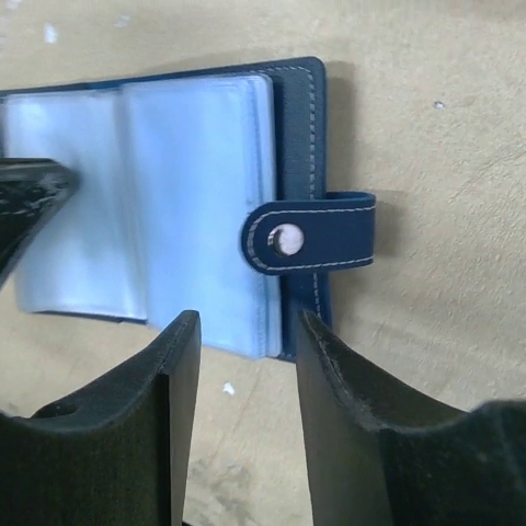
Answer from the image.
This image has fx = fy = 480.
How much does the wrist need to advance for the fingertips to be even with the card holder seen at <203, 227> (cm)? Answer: Around 3.7 cm to go.
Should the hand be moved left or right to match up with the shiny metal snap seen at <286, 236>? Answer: Right for the shiny metal snap seen at <286, 236>.
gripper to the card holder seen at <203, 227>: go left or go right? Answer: Left, judging by the image.
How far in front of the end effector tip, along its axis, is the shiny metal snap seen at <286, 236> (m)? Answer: About 0.013 m along the axis.
